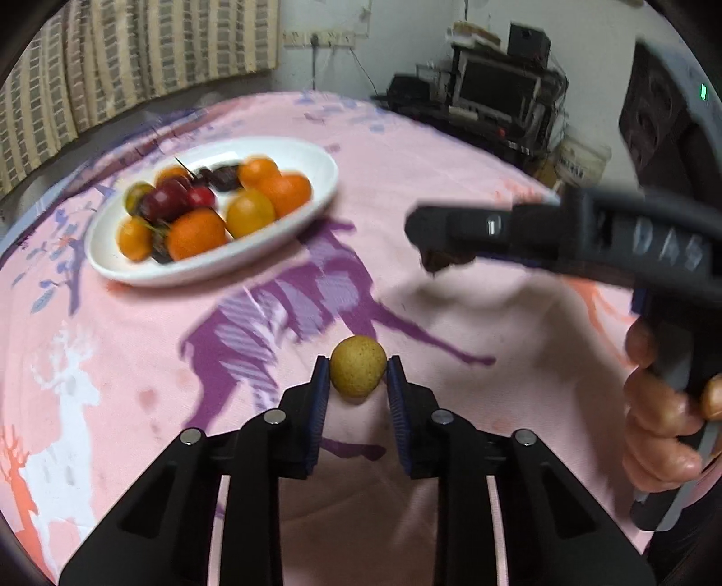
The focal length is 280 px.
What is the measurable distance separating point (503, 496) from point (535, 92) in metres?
1.444

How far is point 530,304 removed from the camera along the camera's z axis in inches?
7.06

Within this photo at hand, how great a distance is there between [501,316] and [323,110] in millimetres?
563

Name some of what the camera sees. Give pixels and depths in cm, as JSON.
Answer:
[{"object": "yellow fruit", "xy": [358, 373], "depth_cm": 11.6}, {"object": "monitor", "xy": [501, 97], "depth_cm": 95.9}]

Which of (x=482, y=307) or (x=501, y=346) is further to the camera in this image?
(x=482, y=307)

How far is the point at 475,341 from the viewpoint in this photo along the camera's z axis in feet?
0.524

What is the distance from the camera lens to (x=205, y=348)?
0.146 metres

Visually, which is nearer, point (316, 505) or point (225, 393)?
point (316, 505)

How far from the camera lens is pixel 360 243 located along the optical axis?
212 millimetres

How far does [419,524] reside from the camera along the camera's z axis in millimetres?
92

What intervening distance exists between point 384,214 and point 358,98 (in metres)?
1.209

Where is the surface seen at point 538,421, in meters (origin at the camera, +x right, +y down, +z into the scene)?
(0.103, 0.072, 0.123)

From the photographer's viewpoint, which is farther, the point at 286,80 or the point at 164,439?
the point at 286,80

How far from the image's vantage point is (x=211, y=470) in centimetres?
6.1

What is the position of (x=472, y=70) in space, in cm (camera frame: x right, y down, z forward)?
(60.0, -117.9, 99.0)

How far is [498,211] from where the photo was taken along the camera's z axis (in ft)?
0.248

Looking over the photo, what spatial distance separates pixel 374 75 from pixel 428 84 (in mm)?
279

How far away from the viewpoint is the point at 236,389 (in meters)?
0.133
